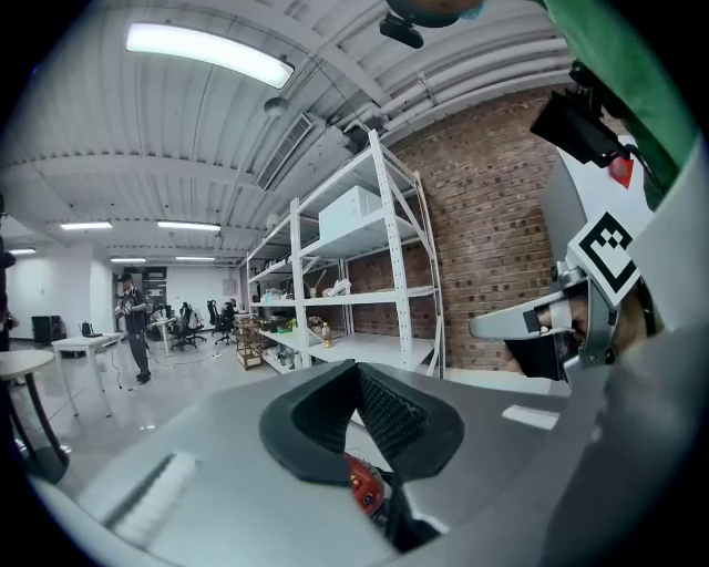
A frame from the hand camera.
Could you estimate how far the surface at (401, 137) is from the camera?
137cm
Estimate the camera's range to the surface at (437, 371).
113cm
Please determine whether the surface at (264, 298) is closer to the camera than the surface at (400, 154). (Y/N)
N
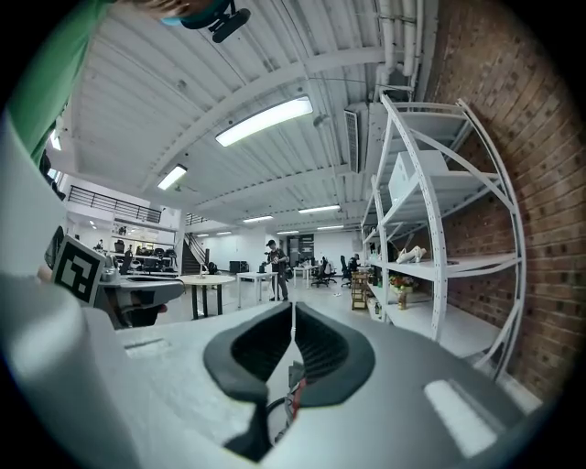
Could you estimate how far the surface at (263, 121) is from the camera?
122cm
Estimate the camera's range to the surface at (238, 115).
142cm
Please determine whether the surface at (177, 269) is closer to the camera than the surface at (196, 143). (Y/N)
N
